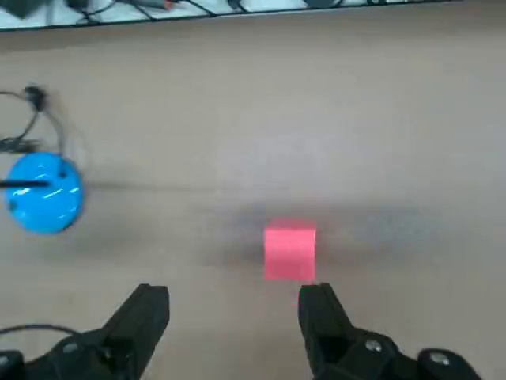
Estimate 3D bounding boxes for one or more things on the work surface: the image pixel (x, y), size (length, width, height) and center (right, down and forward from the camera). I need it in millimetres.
1. pink cube: [289, 245]; [64, 58, 123]; [51, 71, 416] mm

